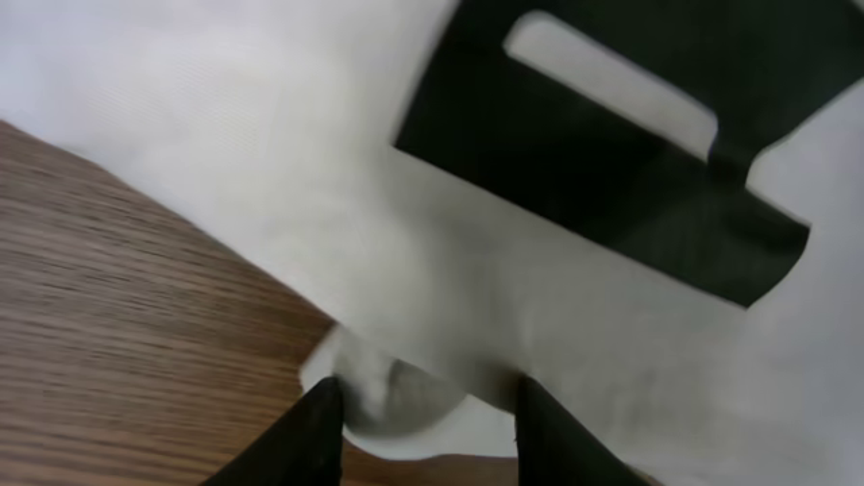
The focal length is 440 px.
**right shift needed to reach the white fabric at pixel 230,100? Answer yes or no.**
no

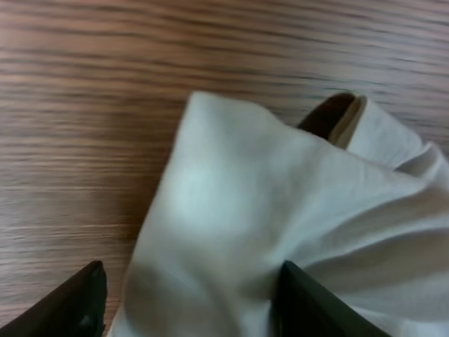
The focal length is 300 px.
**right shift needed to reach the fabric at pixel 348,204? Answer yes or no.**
yes

